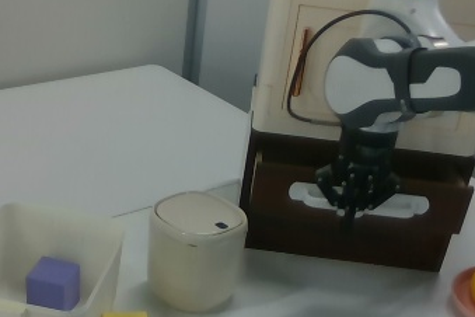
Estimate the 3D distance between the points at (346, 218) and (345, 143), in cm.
12.7
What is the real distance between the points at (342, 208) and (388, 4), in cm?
31.0
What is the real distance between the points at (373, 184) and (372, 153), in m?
0.071
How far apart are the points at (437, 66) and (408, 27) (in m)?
0.189
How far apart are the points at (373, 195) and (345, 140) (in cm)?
11.7
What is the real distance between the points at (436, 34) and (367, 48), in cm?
10.2
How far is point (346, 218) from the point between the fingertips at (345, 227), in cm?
2.7
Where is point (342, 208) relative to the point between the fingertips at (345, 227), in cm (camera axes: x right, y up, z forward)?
-1.0, 2.7, -2.9
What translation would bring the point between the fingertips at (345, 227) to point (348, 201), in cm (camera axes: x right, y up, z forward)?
-0.5, 3.6, -4.3
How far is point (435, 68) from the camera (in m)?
0.853
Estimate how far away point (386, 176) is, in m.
1.190
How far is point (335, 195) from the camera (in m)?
1.214
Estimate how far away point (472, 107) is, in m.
0.832
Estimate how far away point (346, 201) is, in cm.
121.8
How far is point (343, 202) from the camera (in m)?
1.220
